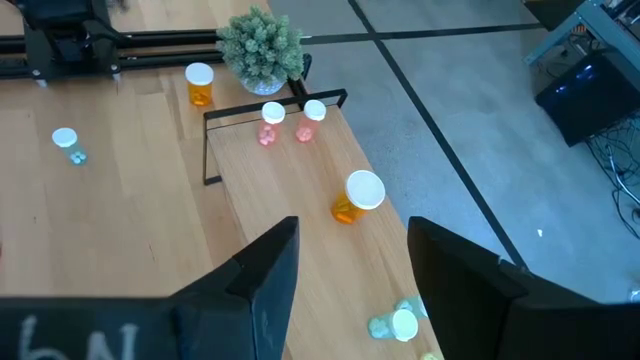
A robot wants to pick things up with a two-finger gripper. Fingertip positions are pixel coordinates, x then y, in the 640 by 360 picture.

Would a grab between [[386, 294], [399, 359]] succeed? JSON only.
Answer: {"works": true}

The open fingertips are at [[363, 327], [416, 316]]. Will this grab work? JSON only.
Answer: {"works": true}

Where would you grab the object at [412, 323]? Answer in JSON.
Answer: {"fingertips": [[387, 300], [396, 352]]}

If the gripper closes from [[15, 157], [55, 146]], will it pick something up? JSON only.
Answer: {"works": false, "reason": "finger_hits_object"}

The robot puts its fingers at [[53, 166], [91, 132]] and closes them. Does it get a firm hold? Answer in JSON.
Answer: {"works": true}

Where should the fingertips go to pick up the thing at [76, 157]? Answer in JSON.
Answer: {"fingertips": [[54, 156], [90, 141]]}

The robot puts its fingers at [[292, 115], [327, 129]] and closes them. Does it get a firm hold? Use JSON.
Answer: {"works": true}

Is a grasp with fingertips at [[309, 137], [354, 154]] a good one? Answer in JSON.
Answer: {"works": false, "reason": "slips"}

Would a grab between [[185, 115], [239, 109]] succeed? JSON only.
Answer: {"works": false, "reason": "misses"}

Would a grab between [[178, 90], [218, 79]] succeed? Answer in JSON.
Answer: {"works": true}

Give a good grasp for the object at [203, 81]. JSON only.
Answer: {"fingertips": [[179, 84], [218, 86]]}

